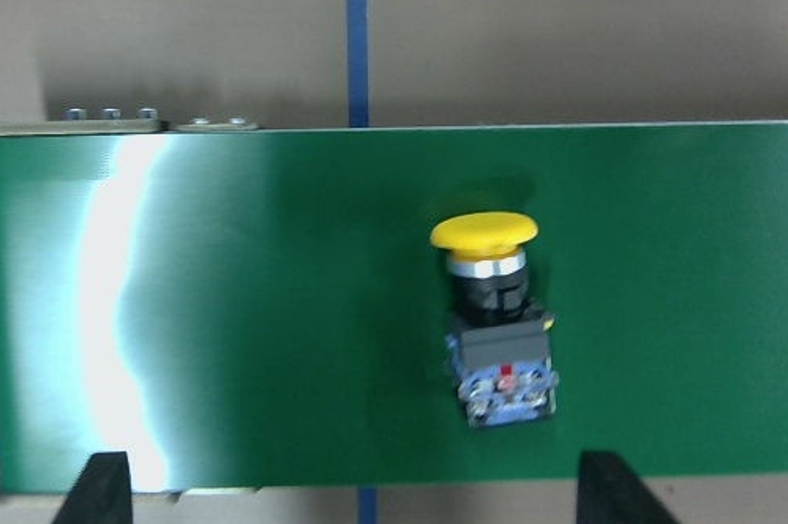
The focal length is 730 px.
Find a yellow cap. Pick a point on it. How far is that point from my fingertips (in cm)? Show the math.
Where the fingertips would meet: at (361, 466), depth ≈ 16.0 cm
Yellow cap: at (484, 235), depth ≈ 28.4 cm
Ahead = object depth - fingertip depth = 28.4 - 16.0 = 12.4 cm
Right of the fingertips ≈ 5.7 cm
Down from the fingertips ≈ -4.5 cm
Distance = √(ahead² + right² + down²) = √(12.4² + 5.7² + (-4.5)²) = 14.4 cm
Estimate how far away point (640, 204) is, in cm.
29.9
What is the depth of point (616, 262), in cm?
30.0
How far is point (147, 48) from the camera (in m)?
0.361
